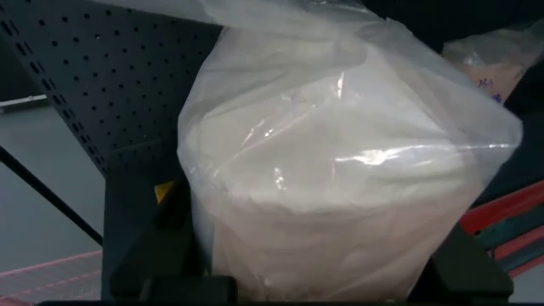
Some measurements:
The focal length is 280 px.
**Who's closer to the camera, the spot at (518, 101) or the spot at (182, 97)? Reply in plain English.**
The spot at (182, 97), it seems.

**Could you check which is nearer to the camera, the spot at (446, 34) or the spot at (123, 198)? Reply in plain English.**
The spot at (123, 198) is closest.

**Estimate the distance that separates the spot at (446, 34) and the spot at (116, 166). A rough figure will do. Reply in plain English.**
Somewhere around 28 inches.

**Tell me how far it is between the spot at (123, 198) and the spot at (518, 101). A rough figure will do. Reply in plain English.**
I get 33 inches.

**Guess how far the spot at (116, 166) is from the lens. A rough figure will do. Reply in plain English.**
19 inches from the camera.

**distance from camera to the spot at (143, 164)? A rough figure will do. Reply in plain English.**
Its depth is about 20 inches.

